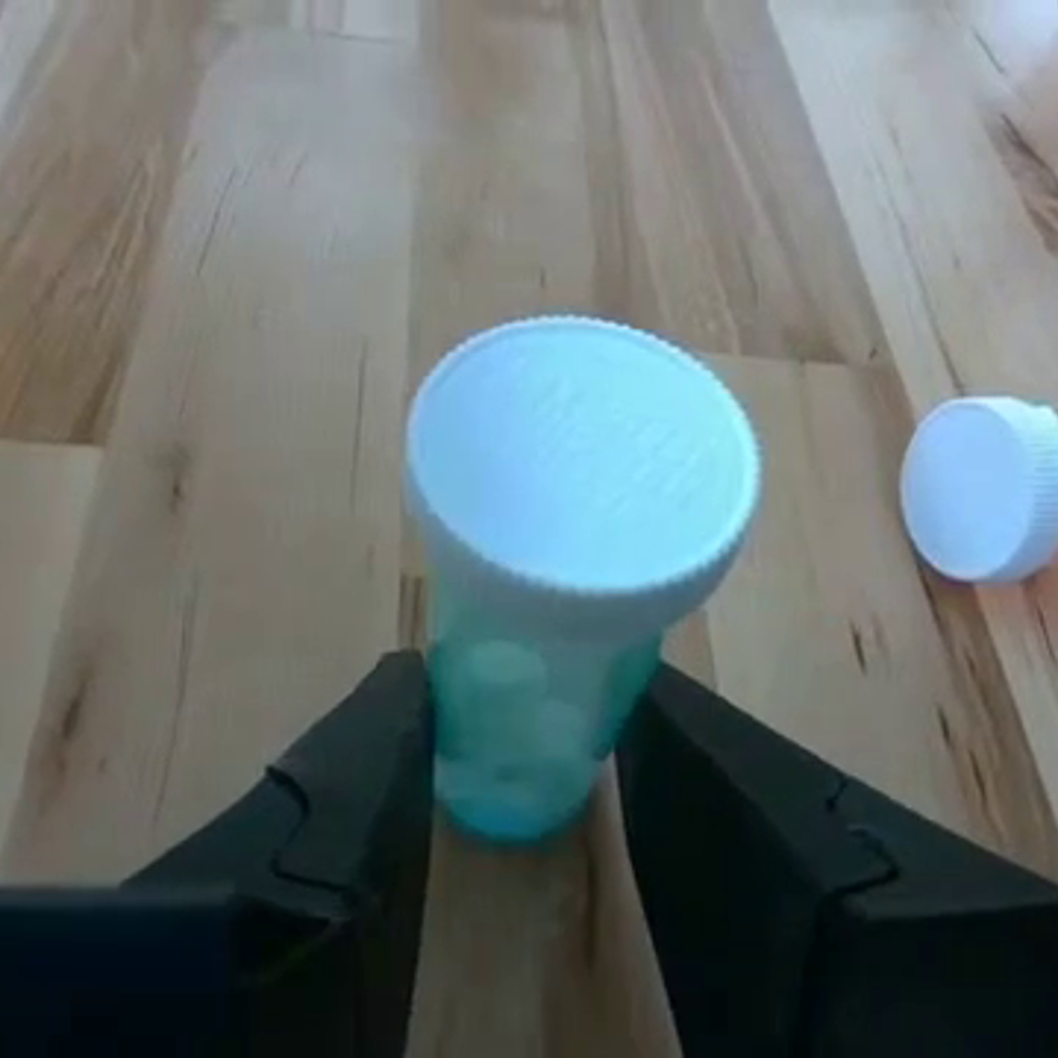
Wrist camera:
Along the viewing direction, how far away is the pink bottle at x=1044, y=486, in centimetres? Maybe 12.6 centimetres.
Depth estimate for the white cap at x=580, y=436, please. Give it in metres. Estimated at 0.071 metres.
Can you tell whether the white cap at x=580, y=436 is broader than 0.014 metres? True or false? true
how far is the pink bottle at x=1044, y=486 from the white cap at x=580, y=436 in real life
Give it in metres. That's roughly 0.089 metres.
